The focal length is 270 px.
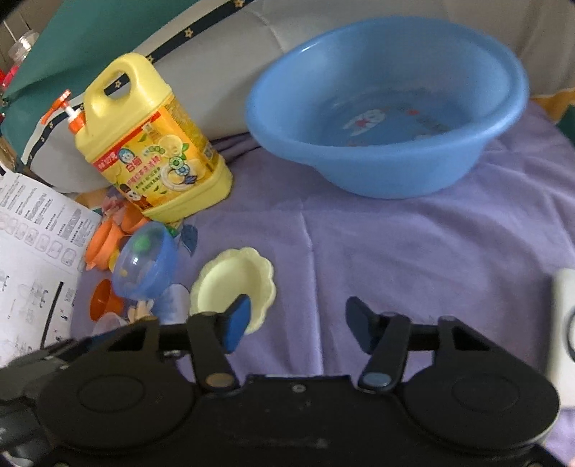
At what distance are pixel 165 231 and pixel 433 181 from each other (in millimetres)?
276

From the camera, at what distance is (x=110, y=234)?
0.371 m

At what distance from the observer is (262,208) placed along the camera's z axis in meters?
0.294

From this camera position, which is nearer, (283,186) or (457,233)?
(457,233)

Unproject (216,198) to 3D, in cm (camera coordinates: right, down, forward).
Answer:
(-10.4, -5.0, 33.4)

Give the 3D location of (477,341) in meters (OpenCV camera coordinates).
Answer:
(0.058, 0.034, 0.067)

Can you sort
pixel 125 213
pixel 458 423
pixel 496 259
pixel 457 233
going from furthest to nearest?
pixel 125 213
pixel 457 233
pixel 496 259
pixel 458 423

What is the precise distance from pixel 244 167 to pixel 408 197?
22.7 cm

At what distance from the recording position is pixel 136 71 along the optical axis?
19.5 centimetres

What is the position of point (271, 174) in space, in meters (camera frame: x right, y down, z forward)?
(-0.031, -0.078, 0.322)

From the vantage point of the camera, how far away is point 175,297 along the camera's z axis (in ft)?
0.910

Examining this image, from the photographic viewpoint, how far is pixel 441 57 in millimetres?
228

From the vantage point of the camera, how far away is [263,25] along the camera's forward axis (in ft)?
0.910

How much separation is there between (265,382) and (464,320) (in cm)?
16.0

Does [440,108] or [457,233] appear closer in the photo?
[457,233]

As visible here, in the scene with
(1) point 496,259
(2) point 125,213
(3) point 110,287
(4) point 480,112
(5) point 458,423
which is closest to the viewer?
(5) point 458,423

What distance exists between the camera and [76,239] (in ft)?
1.579

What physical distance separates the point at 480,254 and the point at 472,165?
0.089m

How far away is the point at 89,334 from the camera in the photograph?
0.312 meters

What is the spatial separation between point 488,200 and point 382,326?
0.591 feet

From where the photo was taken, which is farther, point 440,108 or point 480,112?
point 440,108

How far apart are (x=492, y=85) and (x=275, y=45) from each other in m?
0.280

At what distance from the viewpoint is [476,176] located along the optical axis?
0.205 metres
